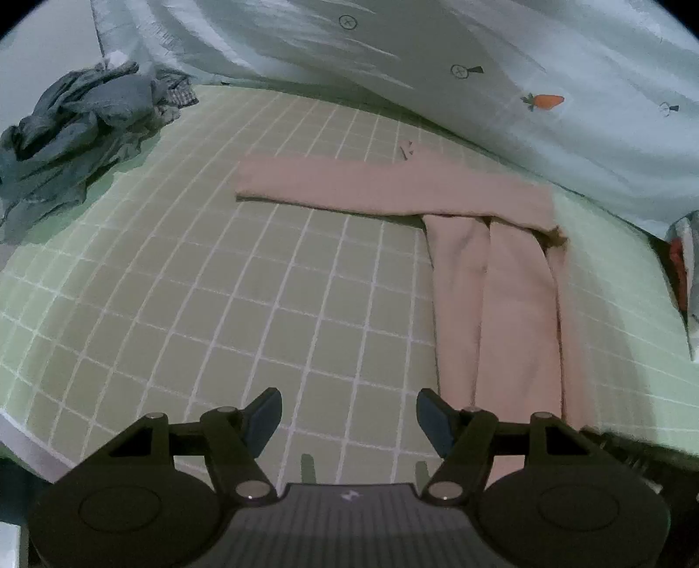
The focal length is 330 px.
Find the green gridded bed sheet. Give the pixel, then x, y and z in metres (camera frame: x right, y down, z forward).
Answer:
(218, 306), at (-0.110, -0.005, 0.252)

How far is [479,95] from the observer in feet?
1.31

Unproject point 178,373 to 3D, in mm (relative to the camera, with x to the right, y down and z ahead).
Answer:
(-130, 46, 216)

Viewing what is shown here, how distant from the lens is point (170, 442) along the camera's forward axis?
74 mm

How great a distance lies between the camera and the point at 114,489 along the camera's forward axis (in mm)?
47

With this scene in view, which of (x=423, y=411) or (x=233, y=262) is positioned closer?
(x=423, y=411)

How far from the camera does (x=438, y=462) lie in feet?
0.71

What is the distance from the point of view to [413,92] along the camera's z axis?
439mm

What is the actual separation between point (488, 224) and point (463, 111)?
24.2 cm

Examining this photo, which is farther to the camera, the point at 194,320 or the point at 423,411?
the point at 194,320

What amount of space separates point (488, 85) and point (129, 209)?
522 millimetres

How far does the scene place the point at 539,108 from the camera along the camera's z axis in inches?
14.69

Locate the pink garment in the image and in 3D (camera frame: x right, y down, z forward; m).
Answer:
[493, 284], at (0.147, -0.028, 0.314)

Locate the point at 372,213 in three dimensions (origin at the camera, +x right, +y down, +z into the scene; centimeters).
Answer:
(2.3, -10.7, 34.1)

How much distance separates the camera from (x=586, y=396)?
266 mm

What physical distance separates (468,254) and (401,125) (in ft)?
1.00

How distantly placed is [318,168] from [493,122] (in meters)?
0.32

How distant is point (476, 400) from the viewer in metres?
0.24

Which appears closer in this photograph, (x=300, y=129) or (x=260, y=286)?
(x=260, y=286)
